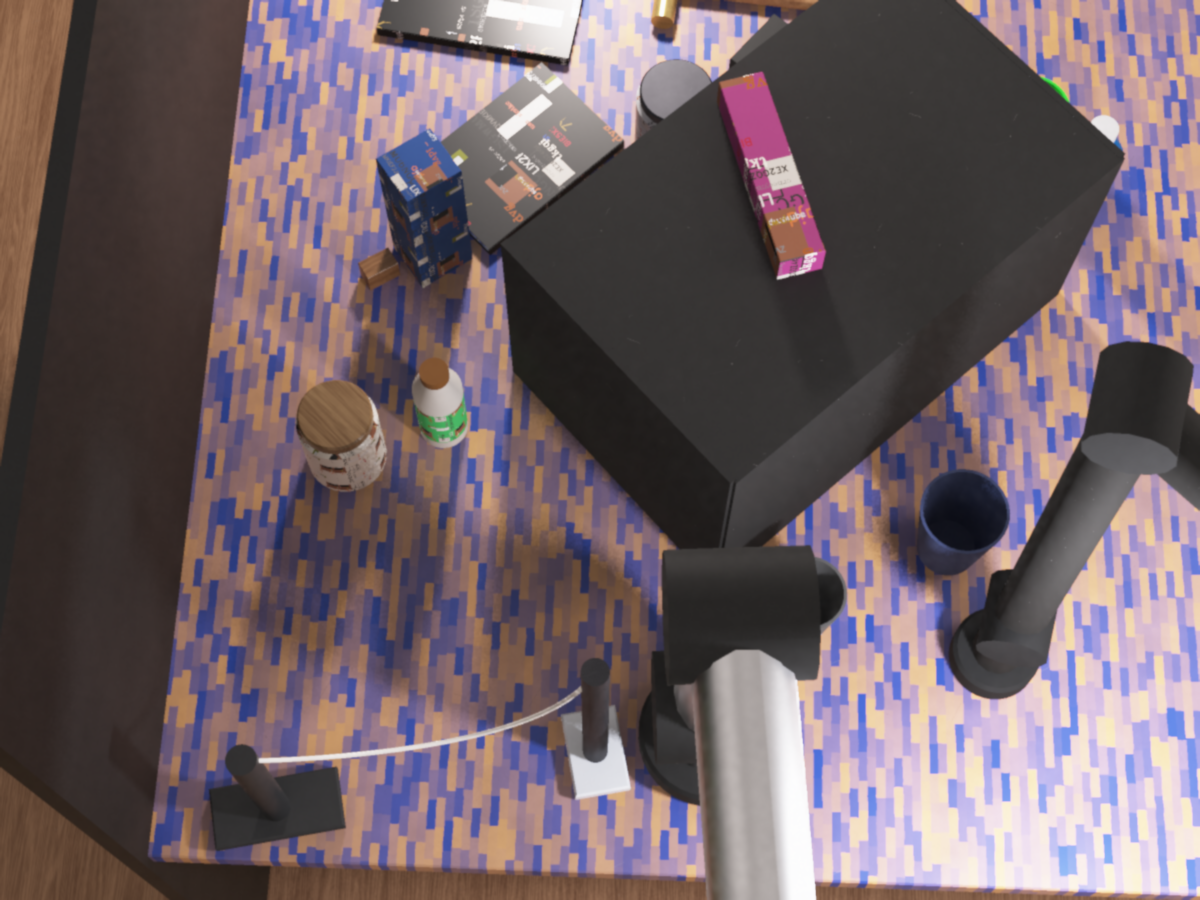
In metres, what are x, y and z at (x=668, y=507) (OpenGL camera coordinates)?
(0.069, -0.058, -2.004)

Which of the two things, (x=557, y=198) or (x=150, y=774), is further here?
(x=557, y=198)

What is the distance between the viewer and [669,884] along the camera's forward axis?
2.663 m

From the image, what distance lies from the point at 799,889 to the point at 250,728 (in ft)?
2.347

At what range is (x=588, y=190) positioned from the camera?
1.894 m

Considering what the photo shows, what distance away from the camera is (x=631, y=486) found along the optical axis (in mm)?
2066

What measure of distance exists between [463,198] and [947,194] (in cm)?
50.4

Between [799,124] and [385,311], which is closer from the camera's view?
[799,124]

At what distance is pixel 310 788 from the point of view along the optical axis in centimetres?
196.8

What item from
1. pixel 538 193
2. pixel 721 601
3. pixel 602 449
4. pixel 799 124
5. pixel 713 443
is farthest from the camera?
pixel 538 193

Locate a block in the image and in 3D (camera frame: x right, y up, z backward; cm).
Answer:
(379, 268), at (-23.9, 19.7, -216.3)

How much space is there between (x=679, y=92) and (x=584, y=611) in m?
0.563

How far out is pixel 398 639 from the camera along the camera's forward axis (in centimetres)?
204.0

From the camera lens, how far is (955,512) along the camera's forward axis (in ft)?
6.781

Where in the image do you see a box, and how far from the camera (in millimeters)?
[770,176], 1859 millimeters

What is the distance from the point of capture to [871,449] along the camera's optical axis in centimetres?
210.0

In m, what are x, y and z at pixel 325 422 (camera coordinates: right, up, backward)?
(-0.276, 0.028, -2.000)

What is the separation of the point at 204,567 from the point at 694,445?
57.8cm

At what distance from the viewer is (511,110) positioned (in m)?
2.253
